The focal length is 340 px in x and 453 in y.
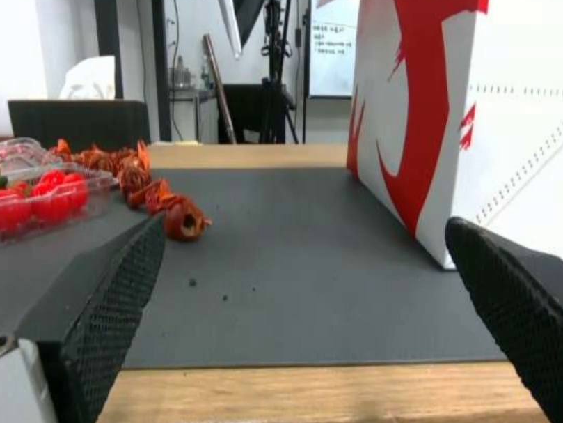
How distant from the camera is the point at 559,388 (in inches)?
3.06

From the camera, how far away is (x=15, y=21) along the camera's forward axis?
0.669 metres

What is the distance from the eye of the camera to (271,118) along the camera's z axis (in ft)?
7.344

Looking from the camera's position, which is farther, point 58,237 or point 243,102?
point 243,102

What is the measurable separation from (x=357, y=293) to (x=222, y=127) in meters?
2.599

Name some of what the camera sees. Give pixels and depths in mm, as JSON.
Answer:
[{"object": "grey mat", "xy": [275, 284], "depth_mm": 230}, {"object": "table", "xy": [275, 389], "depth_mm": 155}]

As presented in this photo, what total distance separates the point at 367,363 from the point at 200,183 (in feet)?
1.101

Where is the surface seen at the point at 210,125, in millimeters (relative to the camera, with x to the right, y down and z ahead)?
(-494, -449, 2340)

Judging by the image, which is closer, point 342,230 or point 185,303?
point 185,303

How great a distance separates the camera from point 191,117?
180.8 centimetres

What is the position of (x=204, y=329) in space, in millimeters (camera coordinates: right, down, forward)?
(-43, 50, 189)

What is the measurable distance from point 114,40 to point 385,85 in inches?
31.20

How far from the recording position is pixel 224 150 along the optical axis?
0.708 meters

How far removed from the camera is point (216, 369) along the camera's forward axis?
0.166m

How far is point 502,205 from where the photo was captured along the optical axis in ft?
0.769

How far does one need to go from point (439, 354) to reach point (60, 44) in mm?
930

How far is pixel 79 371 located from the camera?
71 mm

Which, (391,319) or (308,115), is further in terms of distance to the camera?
(308,115)
